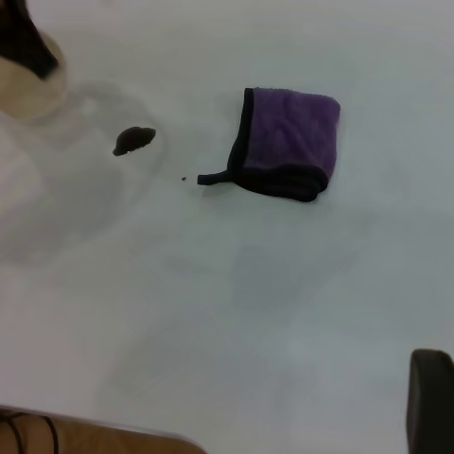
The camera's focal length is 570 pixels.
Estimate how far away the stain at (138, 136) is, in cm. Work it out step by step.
Physical span ≈ 4.4 cm
Edge pixels: (115, 145), (155, 130)
Span in the image = √((155 − 115)² + (145 − 130)²) = 43 px
Depth = focal length × physical span / span in the image = 570 × 4.4 / 43 = 58.3 cm
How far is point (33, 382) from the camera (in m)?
0.482
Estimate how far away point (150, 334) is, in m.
0.500
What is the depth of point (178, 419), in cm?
46.3
